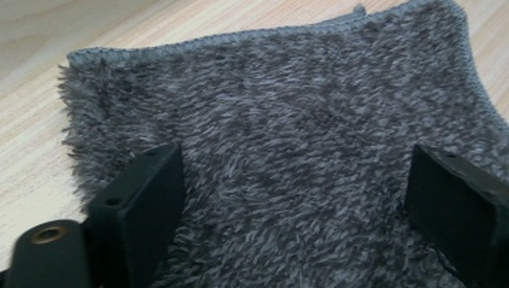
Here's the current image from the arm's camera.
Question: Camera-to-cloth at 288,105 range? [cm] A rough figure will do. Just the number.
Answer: 11

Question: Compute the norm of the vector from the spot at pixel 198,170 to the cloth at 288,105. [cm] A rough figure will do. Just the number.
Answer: 4

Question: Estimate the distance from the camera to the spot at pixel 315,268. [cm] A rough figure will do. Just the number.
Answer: 9

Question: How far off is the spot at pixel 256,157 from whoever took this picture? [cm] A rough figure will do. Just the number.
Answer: 10

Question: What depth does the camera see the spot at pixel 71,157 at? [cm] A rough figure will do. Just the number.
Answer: 11

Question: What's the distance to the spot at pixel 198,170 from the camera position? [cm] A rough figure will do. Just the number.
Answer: 10

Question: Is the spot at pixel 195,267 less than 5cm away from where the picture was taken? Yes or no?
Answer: No

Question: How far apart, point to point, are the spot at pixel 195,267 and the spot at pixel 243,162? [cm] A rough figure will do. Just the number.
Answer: 3

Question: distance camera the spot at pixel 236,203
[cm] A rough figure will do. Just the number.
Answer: 9

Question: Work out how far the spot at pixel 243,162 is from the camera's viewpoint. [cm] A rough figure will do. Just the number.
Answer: 10

